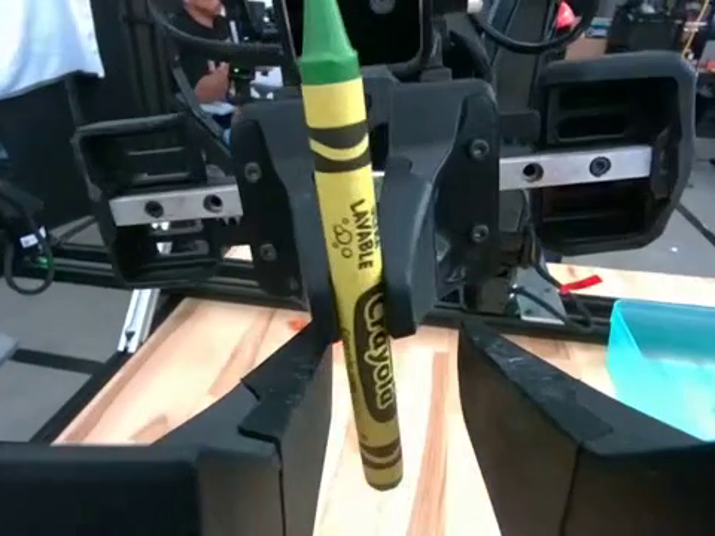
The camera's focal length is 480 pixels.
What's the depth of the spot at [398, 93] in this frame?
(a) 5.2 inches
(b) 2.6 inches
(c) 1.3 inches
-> a
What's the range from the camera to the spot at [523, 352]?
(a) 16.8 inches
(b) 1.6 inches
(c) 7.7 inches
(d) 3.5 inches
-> d
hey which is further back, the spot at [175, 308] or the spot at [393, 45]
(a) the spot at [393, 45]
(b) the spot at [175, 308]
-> b
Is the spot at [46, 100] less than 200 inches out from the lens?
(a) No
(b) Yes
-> b
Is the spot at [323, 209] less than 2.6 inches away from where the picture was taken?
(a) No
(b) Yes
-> a
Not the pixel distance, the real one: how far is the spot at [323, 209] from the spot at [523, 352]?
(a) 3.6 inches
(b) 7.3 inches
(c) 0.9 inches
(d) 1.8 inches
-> d
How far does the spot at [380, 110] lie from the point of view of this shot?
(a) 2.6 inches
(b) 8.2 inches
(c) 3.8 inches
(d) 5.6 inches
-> d
